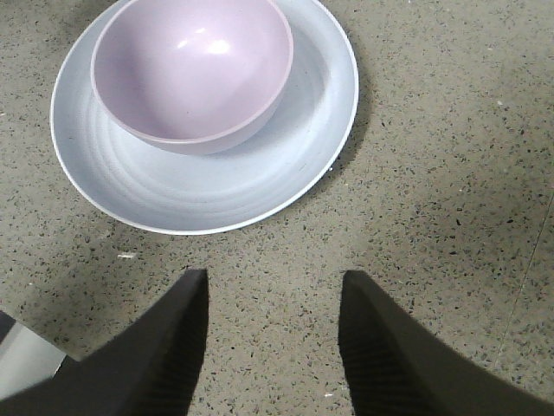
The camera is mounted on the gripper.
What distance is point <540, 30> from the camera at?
Approx. 33.6cm.
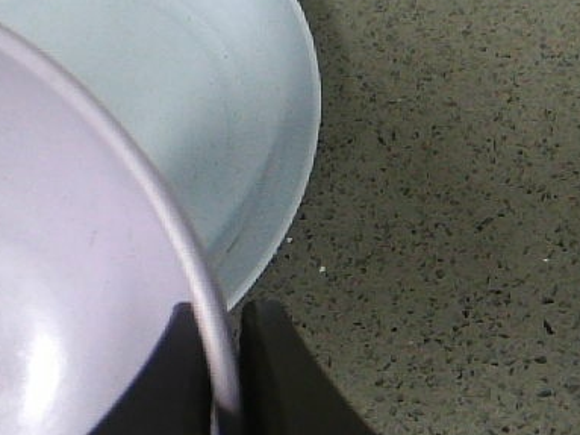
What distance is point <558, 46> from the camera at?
Approx. 29.2cm.
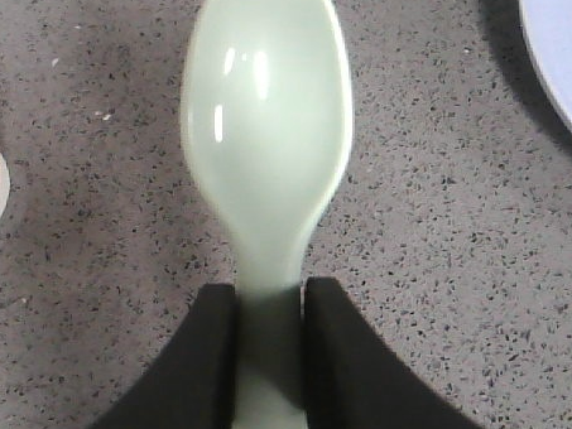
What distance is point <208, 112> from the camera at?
Approx. 11.9cm.
